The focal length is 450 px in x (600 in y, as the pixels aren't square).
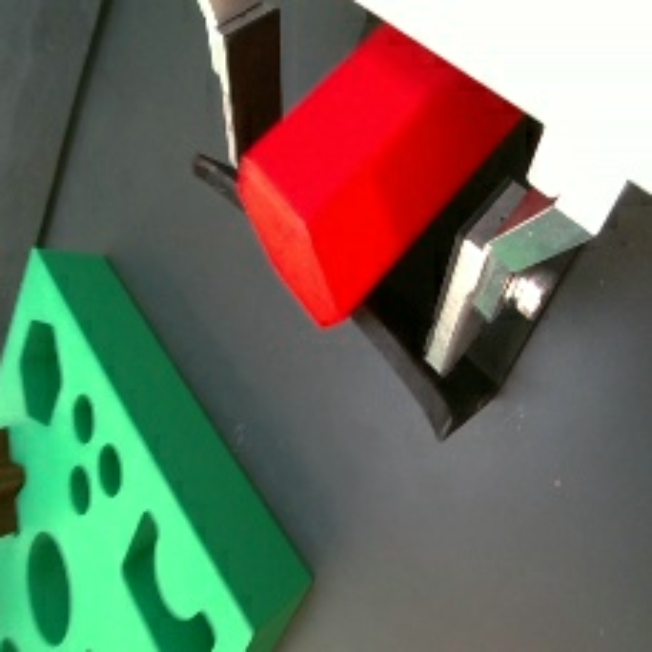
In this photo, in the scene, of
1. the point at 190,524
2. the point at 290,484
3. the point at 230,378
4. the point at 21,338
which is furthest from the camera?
the point at 21,338

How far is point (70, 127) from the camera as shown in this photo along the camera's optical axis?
0.345 meters

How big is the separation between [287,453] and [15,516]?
0.199 m

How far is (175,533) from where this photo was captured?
0.214 metres

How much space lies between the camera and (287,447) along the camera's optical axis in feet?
0.790

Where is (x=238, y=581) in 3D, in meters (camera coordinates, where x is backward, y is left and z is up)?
(-0.204, 0.040, -0.088)

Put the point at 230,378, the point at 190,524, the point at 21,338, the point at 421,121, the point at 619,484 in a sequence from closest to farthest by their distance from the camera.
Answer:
the point at 421,121
the point at 619,484
the point at 190,524
the point at 230,378
the point at 21,338

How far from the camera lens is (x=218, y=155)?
0.872 ft

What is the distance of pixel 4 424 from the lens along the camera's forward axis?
30.1cm

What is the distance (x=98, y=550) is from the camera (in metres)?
0.246

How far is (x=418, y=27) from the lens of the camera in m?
0.082

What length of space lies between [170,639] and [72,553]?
0.079m

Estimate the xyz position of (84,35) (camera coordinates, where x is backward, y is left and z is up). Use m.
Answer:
(-0.315, 0.175, 0.158)

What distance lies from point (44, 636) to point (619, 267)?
0.350 metres

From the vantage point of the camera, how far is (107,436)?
0.241m

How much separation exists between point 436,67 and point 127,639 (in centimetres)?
25.0

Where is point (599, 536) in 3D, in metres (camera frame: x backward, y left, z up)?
(-0.169, -0.102, -0.059)

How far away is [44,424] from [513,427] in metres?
0.273

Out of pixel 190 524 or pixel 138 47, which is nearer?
pixel 190 524

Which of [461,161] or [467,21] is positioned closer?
[467,21]

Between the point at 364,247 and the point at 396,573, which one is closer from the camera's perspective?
the point at 364,247

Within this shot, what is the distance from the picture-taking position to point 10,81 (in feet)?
1.036
